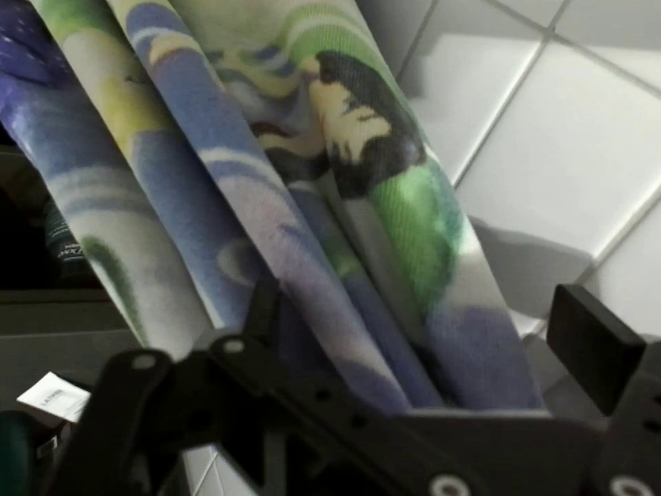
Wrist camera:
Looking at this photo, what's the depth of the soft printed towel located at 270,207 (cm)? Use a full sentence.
In camera coordinates, the soft printed towel located at 270,207 has a depth of 16.2 cm.
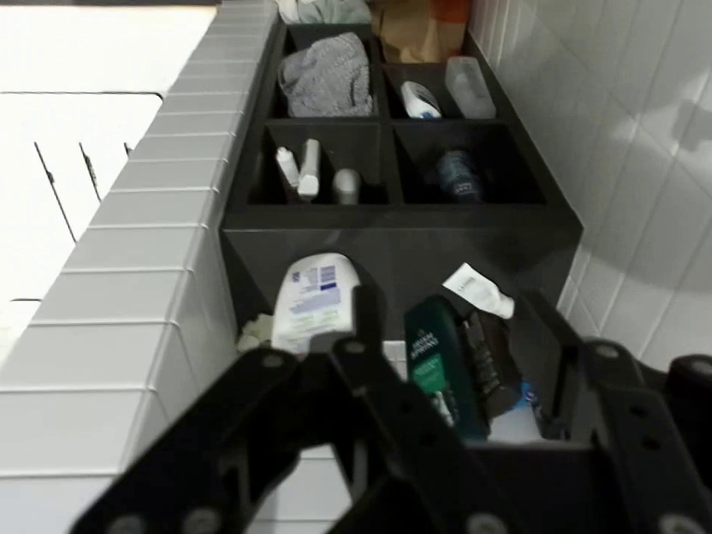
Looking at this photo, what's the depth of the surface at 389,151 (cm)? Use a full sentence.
In camera coordinates, the surface at 389,151 has a depth of 82.8 cm.
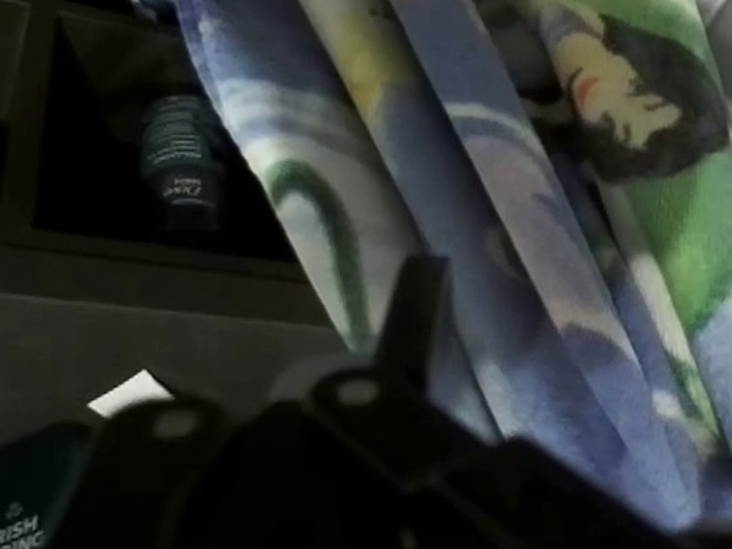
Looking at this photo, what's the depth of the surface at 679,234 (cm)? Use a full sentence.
In camera coordinates, the surface at 679,234 has a depth of 30.3 cm.
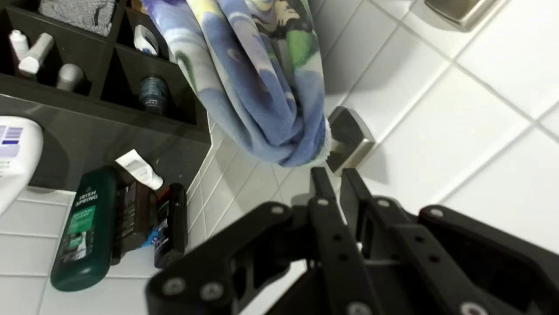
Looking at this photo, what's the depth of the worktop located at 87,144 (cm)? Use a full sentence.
In camera coordinates, the worktop located at 87,144 has a depth of 59.2 cm.
